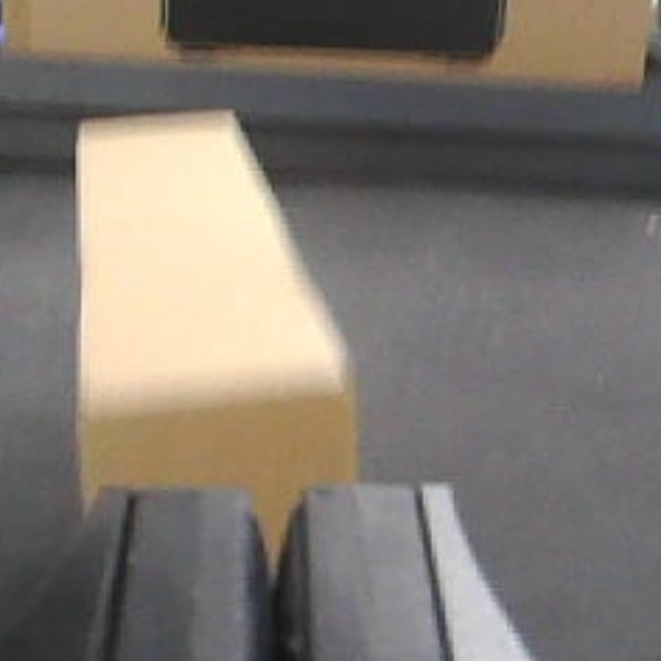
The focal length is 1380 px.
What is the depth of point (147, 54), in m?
0.997
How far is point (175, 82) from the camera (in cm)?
97.5
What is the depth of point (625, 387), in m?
0.668
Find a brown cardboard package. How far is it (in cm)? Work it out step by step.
Pixel: (214, 362)
Edges: (78, 336), (336, 333)
Size in the image = sqrt((336 - 78)^2 + (336 - 333)^2) = 258 px
Physical size: about 5.9 cm
Depth = focal length * physical size / size in the image = 1380 * 5.9 / 258 = 31.6 cm
